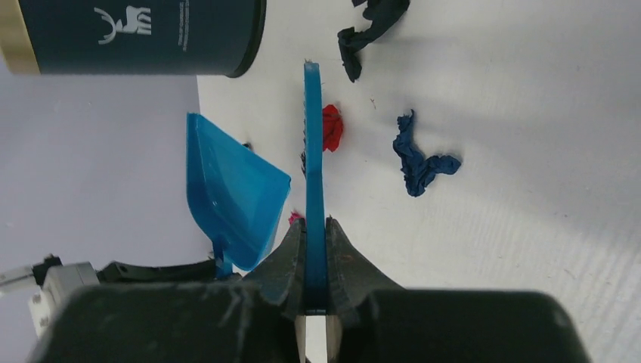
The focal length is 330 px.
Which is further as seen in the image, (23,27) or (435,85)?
(23,27)

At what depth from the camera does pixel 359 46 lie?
26.4cm

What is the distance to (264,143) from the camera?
1.600ft

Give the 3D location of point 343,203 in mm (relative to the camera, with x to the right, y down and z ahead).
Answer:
(29, 26, 366)

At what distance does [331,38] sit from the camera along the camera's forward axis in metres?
0.328

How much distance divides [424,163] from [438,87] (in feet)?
0.194

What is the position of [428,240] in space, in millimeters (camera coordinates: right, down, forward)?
(97, 53, 282)

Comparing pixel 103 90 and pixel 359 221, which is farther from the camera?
pixel 103 90

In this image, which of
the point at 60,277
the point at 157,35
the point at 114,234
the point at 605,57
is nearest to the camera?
the point at 605,57

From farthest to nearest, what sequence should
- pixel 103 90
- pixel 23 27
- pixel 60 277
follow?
pixel 103 90
pixel 23 27
pixel 60 277

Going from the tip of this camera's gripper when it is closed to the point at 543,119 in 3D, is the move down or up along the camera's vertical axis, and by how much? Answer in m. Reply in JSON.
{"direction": "up", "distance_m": 0.055}

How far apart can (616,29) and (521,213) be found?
0.113 metres

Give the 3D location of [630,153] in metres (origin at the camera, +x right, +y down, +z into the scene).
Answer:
(0.165, -0.013, 0.168)

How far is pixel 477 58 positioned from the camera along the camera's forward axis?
0.220m

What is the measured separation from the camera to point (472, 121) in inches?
9.12

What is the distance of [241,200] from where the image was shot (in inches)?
11.97

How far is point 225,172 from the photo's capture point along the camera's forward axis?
30.3cm

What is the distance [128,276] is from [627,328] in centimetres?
35.9

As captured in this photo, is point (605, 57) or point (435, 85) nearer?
point (605, 57)

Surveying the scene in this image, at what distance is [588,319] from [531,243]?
0.053 metres

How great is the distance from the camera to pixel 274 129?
17.92 inches

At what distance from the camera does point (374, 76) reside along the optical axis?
0.965ft

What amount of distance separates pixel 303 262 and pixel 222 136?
216 millimetres

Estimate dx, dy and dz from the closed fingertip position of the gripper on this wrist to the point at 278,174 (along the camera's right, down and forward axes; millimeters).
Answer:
(-28, -22, 98)

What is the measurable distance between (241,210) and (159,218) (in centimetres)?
53.8

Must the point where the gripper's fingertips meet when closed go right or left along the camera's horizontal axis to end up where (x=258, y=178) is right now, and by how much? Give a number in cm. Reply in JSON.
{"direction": "left", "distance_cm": 4.7}

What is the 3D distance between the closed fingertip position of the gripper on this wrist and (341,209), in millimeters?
224
